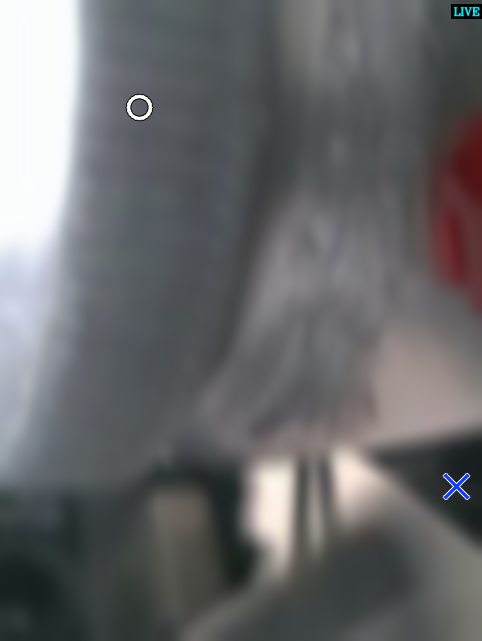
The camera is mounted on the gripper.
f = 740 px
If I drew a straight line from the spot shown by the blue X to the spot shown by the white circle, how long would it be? 4.3 centimetres
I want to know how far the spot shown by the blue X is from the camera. 6.7 centimetres
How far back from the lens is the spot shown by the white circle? 4.9 centimetres
